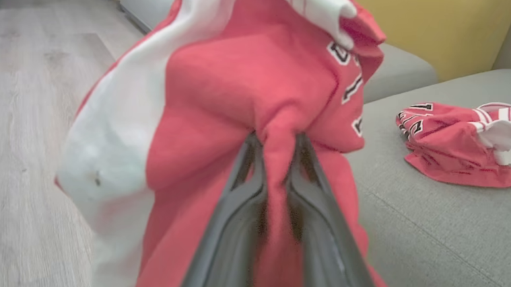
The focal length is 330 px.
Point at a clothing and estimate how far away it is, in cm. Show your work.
Position in the image: (463, 138)
Endpoints: (459, 107), (459, 183)
Apparent size = 183 - 107 = 76 px
True size ≈ 11.2 cm
Depth = focal length × true size / apparent size = 330 × 11.2 / 76 = 48.6 cm
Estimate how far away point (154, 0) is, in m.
1.887
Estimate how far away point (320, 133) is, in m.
0.104
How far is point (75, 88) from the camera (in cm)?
138.7
